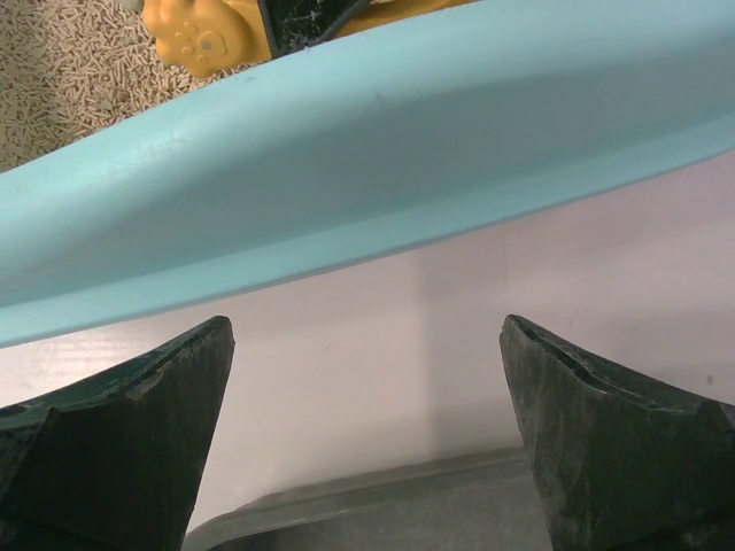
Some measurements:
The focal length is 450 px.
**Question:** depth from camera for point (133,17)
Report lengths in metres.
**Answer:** 0.231 metres

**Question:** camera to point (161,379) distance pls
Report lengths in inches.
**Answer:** 3.9 inches

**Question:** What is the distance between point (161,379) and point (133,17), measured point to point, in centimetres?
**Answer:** 22.0 centimetres

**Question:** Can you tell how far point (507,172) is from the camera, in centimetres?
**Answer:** 15.1 centimetres

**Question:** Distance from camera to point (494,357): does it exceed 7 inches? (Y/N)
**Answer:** Y

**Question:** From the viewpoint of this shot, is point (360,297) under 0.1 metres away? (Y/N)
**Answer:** N

